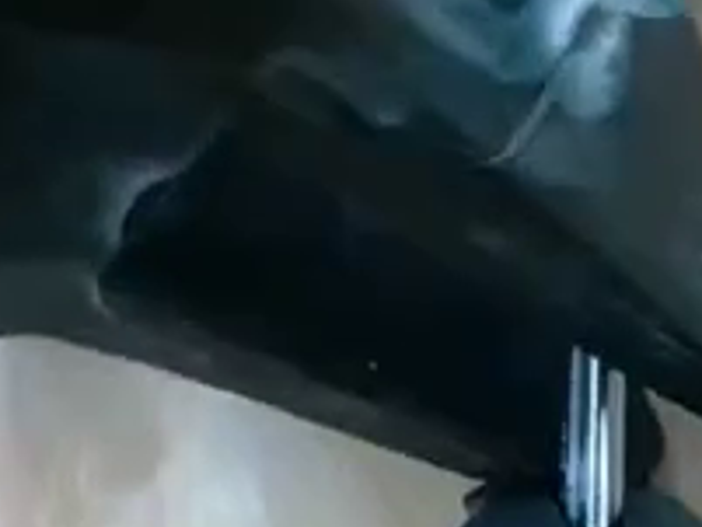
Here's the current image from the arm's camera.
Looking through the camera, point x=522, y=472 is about 0.09 meters away.
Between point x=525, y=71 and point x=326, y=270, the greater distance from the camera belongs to point x=326, y=270.
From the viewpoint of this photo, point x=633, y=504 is 0.09 meters away.
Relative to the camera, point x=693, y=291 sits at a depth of 0.07 meters.
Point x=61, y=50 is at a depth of 0.08 meters.
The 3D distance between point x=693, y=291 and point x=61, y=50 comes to 0.04 meters.
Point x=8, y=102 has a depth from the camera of 0.07 meters.
